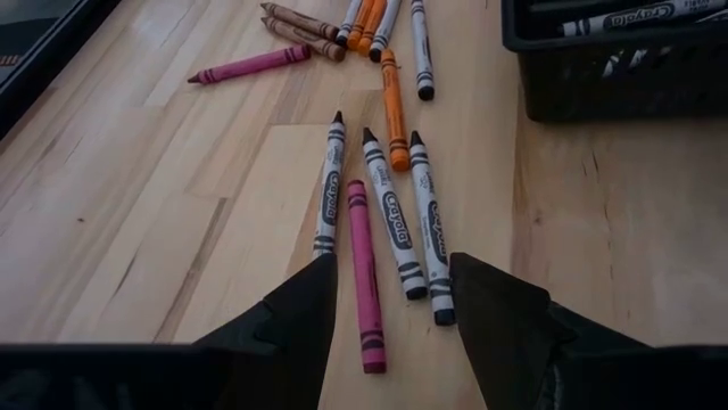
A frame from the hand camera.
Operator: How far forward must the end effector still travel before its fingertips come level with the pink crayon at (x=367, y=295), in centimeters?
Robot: The approach depth from the fingertips to the pink crayon at (x=367, y=295) is about 2.8 centimeters.
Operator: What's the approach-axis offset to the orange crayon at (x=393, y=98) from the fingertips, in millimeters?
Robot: Measured along the approach axis, the fingertips are short of the orange crayon at (x=393, y=98) by 105 millimeters.
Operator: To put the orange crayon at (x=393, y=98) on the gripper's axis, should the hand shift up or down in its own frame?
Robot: In the tool frame, pointing straight at the orange crayon at (x=393, y=98) requires the gripper to move up.
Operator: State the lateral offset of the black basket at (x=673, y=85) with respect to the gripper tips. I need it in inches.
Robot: To line the gripper up with the black basket at (x=673, y=85), it needs to move 4.0 inches right.
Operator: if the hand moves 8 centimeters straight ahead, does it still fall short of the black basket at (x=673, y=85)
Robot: No.
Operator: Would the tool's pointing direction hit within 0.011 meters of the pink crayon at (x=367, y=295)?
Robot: No.
